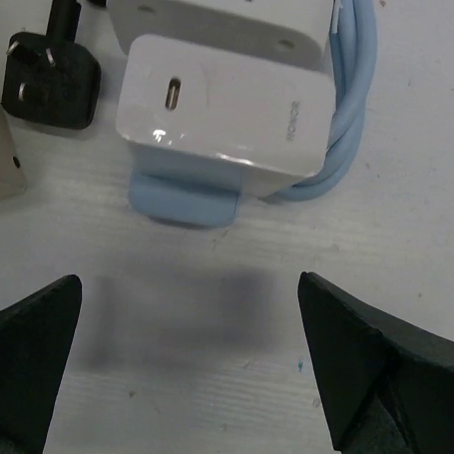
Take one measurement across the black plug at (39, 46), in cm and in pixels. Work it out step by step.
Actual size ≈ 3.0 cm
Opposite edges: (9, 43), (91, 53)
Size in pixels = sqrt((91 - 9)^2 + (53 - 43)^2) = 83 px
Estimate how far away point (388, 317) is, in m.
0.100
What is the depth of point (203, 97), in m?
0.099
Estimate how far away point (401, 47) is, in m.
0.191
